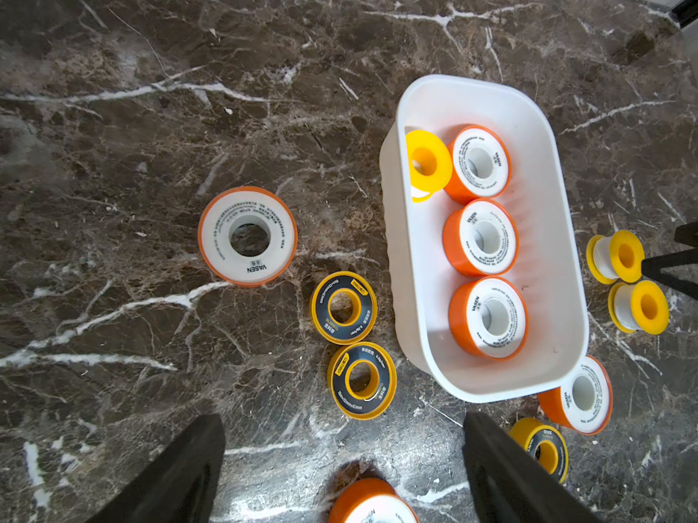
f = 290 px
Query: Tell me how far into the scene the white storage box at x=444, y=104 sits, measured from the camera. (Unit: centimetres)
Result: 27.5 cm
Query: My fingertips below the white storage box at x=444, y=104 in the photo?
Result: yes
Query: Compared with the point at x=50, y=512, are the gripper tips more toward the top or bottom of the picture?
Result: top
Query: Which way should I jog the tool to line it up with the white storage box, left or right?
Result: right
